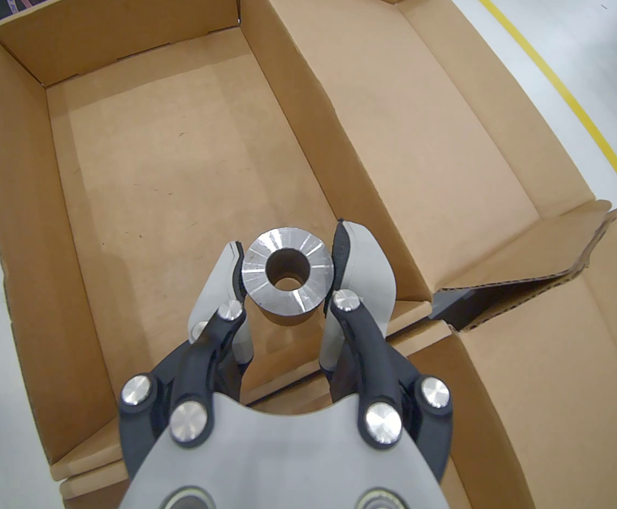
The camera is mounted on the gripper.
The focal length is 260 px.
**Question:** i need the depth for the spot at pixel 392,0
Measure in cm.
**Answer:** 27.9 cm

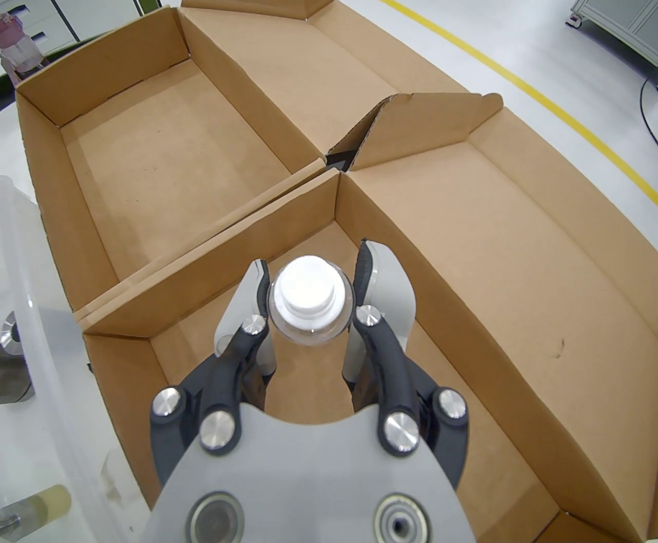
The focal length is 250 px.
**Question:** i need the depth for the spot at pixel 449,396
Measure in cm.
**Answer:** 6.8 cm

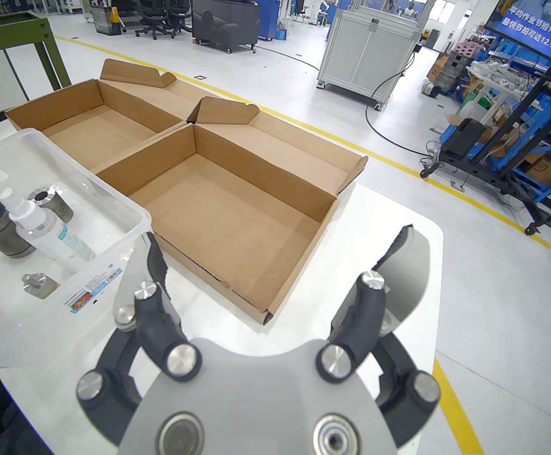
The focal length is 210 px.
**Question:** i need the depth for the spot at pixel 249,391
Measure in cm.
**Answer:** 5.1 cm

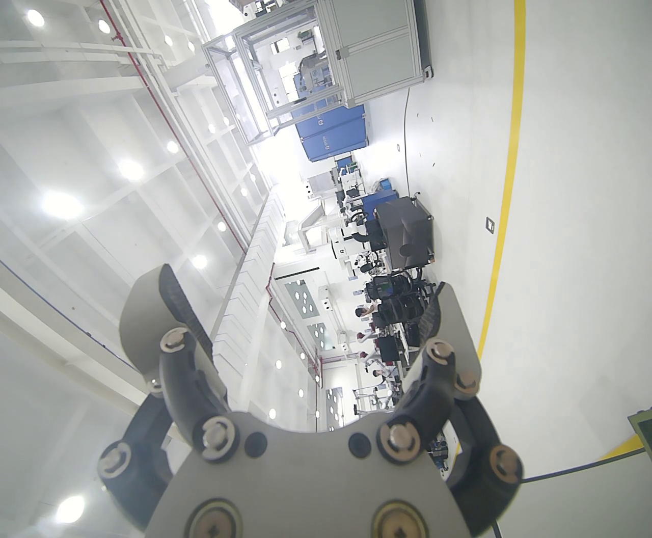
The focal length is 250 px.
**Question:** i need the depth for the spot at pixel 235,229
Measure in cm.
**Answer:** 651.6 cm

